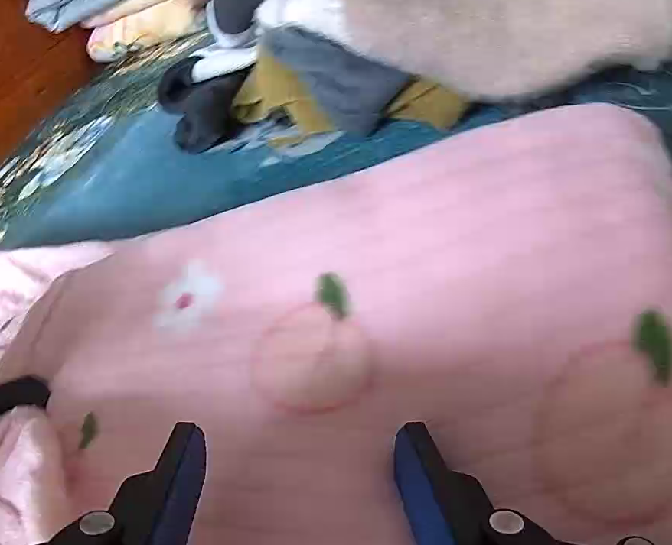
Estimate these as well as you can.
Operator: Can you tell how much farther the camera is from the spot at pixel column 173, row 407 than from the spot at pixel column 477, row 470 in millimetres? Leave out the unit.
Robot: 52
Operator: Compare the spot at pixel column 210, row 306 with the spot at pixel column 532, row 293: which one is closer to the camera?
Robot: spot at pixel column 532, row 293
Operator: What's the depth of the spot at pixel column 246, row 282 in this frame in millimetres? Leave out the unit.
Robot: 177
